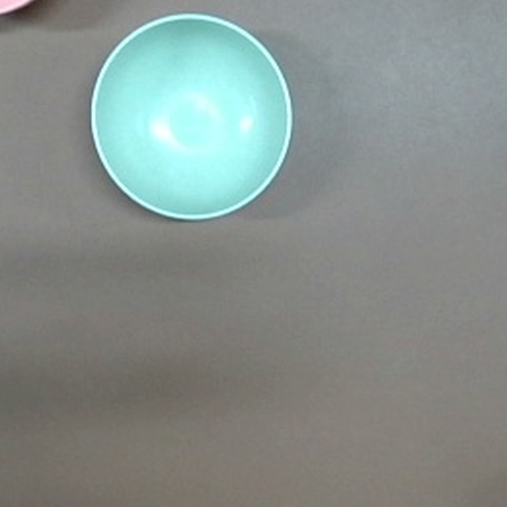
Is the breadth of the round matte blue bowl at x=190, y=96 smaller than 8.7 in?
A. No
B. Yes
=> B.
